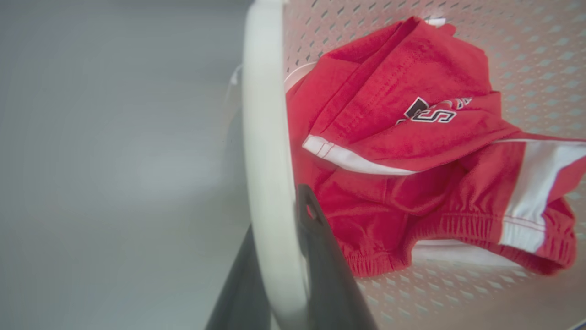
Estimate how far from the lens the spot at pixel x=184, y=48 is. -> It's about 20.0 cm away.
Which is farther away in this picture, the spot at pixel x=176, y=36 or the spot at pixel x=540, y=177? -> The spot at pixel x=176, y=36 is the farther one.
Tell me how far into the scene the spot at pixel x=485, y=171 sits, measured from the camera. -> 14.0 cm, roughly.
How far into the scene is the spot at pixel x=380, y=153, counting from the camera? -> I'd say 15.0 cm.
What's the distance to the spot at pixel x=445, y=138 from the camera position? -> Roughly 15.0 cm from the viewpoint.
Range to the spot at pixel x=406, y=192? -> I'd say 16.5 cm.
